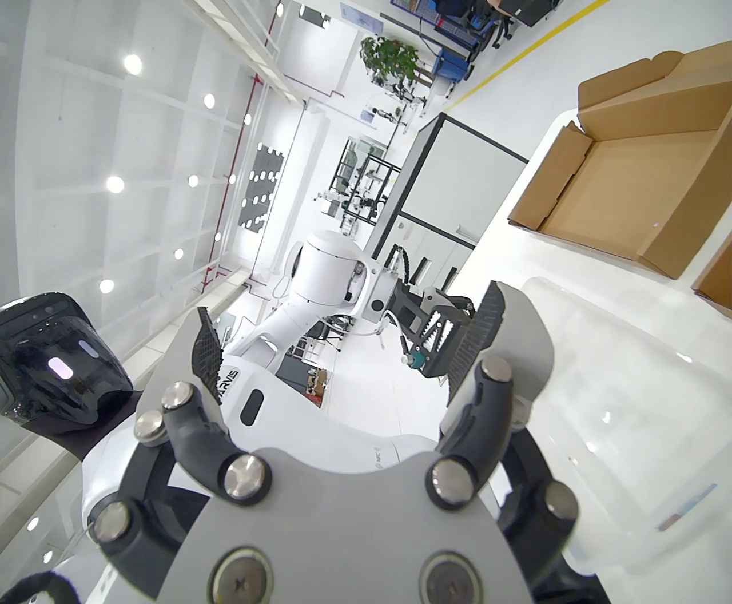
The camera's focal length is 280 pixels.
(1) What's the range from the camera to the point at 226,257? Give it in cm. A rough figure will do. Number only.
Solution: 623
(2) Which of the point at 652,330 or the point at 564,289 is the shorter distance from the camera?
Solution: point at 652,330
(3) Is the point at 239,166 more than 910 cm from where the picture was taken?
Solution: no
(4) Find the depth of the point at 388,222. Give it in cm. A rough figure will do. Number only.
Solution: 109
